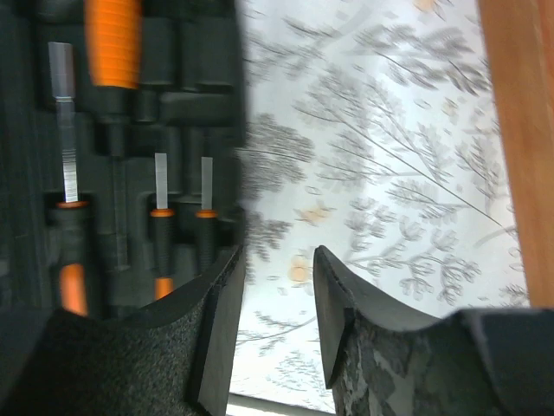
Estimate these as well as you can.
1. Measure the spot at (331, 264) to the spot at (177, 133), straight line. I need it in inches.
approximately 5.5 in
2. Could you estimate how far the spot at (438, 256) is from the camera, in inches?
approximately 9.1 in
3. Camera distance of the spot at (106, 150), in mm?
approximately 220 mm
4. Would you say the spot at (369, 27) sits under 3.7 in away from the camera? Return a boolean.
false
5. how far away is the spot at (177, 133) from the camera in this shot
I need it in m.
approximately 0.209 m
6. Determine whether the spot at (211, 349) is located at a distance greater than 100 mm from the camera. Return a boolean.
false
